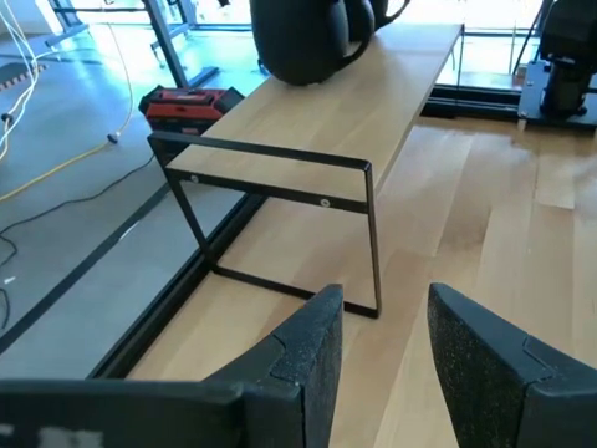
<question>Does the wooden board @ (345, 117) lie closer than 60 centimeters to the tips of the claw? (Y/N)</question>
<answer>Y.</answer>
